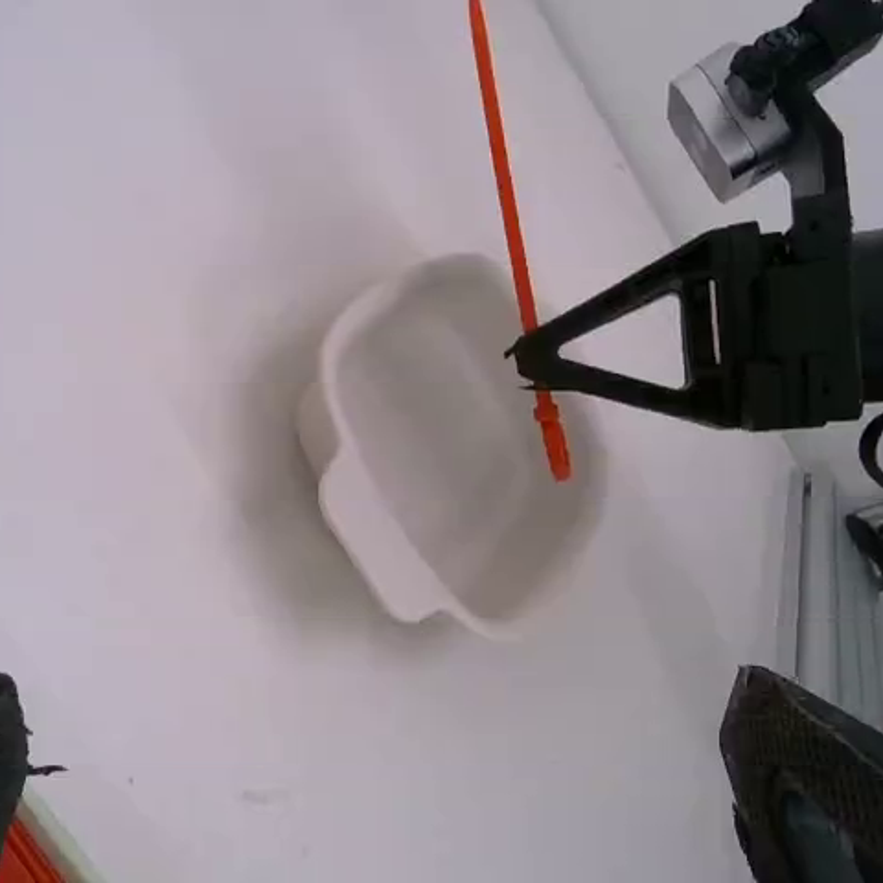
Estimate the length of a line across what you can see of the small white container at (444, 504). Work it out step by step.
Physical span ≈ 14.4 cm
Edges: (360, 298), (536, 608)
Span in the image = sqrt((536 - 360)^2 + (608 - 298)^2) = 356 px
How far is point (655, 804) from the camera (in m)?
0.370
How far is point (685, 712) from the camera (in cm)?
43.0
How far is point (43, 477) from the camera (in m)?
0.205
